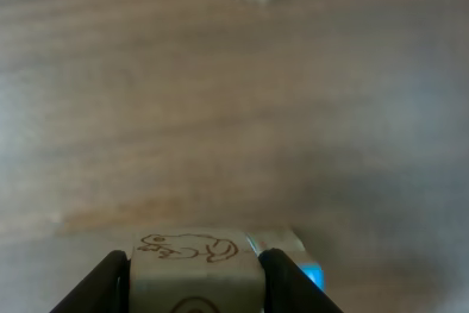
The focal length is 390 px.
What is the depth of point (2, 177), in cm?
25.6
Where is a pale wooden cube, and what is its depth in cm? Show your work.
Position in the image: (195, 274)
Endpoints: (130, 287), (264, 287)
Size in the image = 264 - 130 = 134 px
Actual size: about 2.9 cm
Distance from the camera = focal length * actual size / size in the image = 390 * 2.9 / 134 = 8.4 cm
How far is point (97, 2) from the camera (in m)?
0.251
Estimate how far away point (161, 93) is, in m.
0.260
